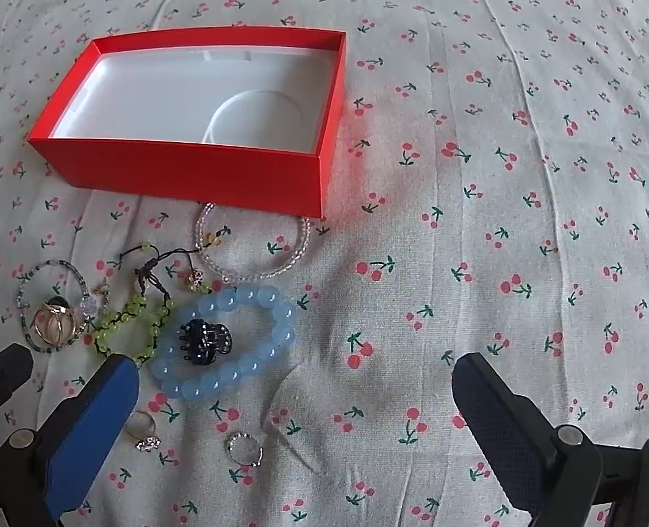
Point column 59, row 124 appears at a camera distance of 0.183 metres.
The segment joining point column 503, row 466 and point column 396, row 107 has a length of 0.213 metres.
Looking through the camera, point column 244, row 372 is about 0.177 metres away.
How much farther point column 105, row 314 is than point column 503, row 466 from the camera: 0.116 metres.
